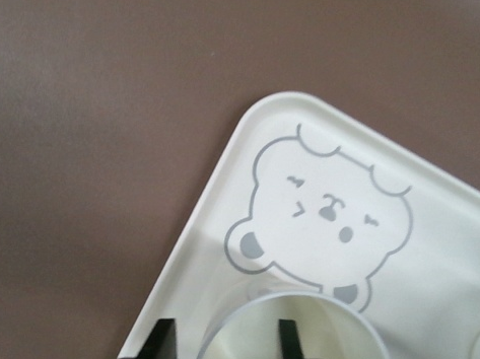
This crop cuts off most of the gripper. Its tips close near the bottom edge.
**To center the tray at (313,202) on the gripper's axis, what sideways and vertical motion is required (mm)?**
Right 47 millimetres, then up 59 millimetres

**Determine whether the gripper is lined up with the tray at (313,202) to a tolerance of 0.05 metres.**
No

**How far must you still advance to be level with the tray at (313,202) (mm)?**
68 millimetres

